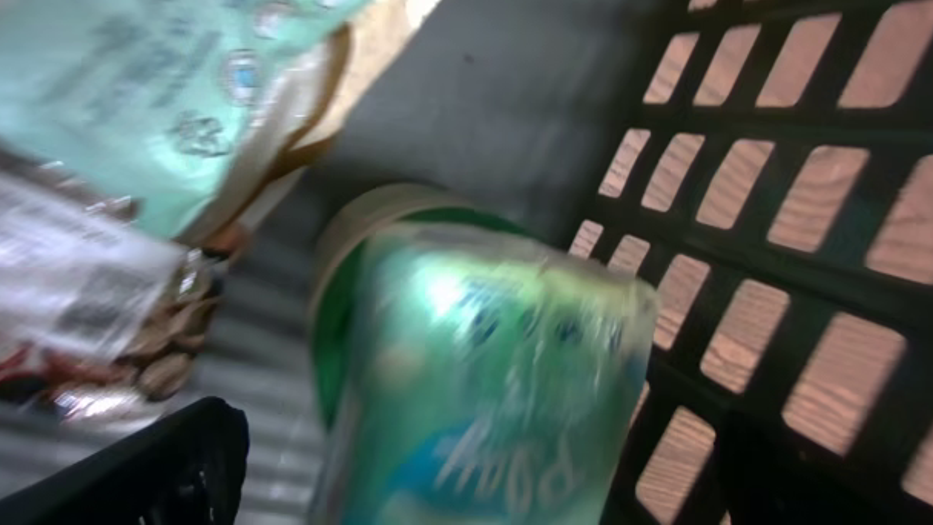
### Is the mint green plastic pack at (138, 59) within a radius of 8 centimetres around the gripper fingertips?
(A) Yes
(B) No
B

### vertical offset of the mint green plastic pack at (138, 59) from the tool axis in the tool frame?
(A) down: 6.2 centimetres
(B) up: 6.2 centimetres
B

